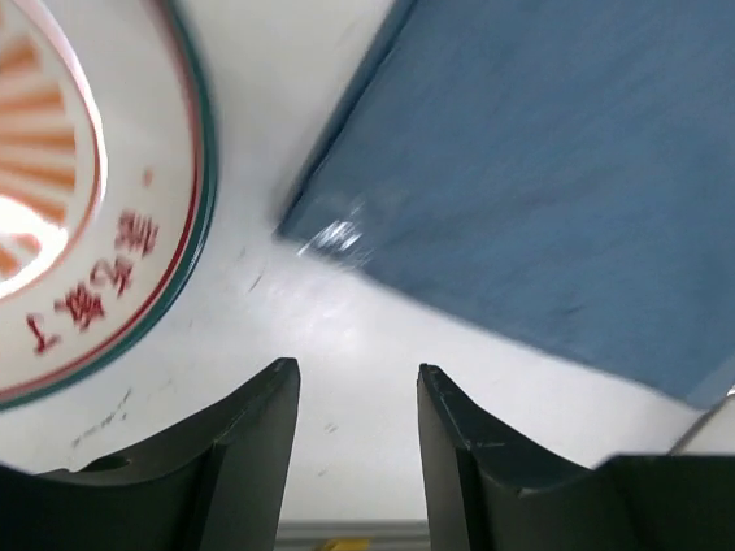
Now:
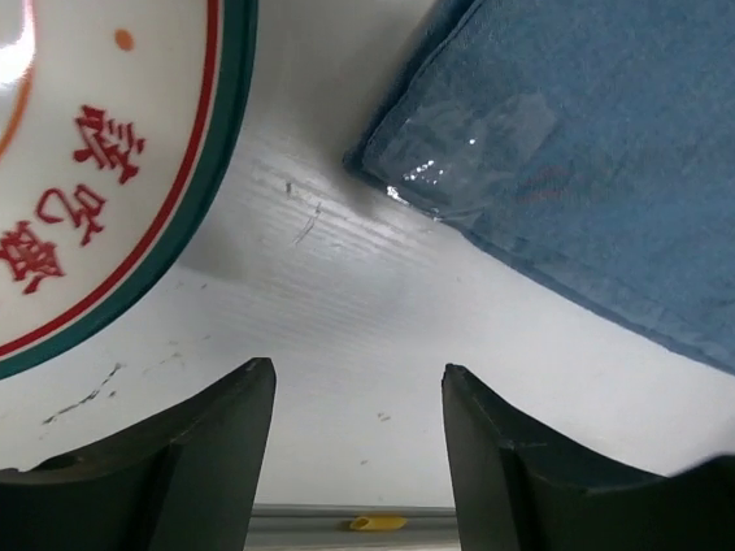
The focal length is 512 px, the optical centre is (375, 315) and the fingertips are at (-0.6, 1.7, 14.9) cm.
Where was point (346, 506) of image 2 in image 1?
[312, 520]
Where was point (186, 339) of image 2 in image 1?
[177, 369]
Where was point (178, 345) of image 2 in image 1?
[171, 373]
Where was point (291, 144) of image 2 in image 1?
[242, 224]
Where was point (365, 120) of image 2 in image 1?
[287, 203]
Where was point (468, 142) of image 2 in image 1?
[353, 211]
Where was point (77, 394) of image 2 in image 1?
[98, 417]
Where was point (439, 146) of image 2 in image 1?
[334, 215]
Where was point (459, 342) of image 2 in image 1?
[376, 358]
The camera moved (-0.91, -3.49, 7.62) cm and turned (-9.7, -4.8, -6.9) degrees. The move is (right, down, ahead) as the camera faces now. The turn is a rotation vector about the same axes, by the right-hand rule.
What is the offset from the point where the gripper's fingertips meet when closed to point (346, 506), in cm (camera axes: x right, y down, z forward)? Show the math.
Same point in image 1: (312, 520)
Lens distortion: small
With the camera's turn undone = (312, 520) rotated by (9.7, 4.8, 6.9) degrees = (340, 418)
Parallax in y = 418 − 506 = -88 px
Pixels from centre = 418 − 315 = 103 px
Depth = (focal length × move down − pixels from centre × move ahead) / parallax = (512 × (-3.49) − 103 × 7.62) / (-88) = (-1786.88 − 784.86) / (-88) = -2571.74 / (-88) = 29.2 cm
Right of the camera = (x − centre x) × depth / focal length = (346 − 375) × 29.2 / 512 = -1.7 cm
Down from the camera = (y − centre y) × depth / focal length = (506 − 315) × 29.2 / 512 = 10.9 cm
Offset = (right, down, depth) − fingertips = (-1.7, 10.9, 29.2) − (-0.6, 1.7, 14.9) = (-1.1, 9.2, 14.3) cm
Between the fingers? no
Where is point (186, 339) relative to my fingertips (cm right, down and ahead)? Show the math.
Same point in image 1: (177, 369)
Lens distortion: small
With the camera's turn undone = (177, 369) rotated by (9.7, 4.8, 6.9) degrees = (225, 261)
Parallax in y = 261 − 339 = -78 px
Pixels from centre = 261 − 315 = -54 px
Depth = (focal length × move down − pixels from centre × move ahead) / parallax = (512 × (-3.49) − (-54) × 7.62) / (-78) = (-1786.88 − (-411.48)) / (-78) = -1375.4 / (-78) = 17.6 cm
Right of the camera = (x − centre x) × depth / focal length = (186 − 375) × 17.6 / 512 = -6.5 cm
Down from the camera = (y − centre y) × depth / focal length = (339 − 315) × 17.6 / 512 = 0.8 cm
Offset = (right, down, depth) − fingertips = (-6.5, 0.8, 17.6) − (-0.6, 1.7, 14.9) = (-5.9, -0.9, 2.7) cm
Between the fingers? no
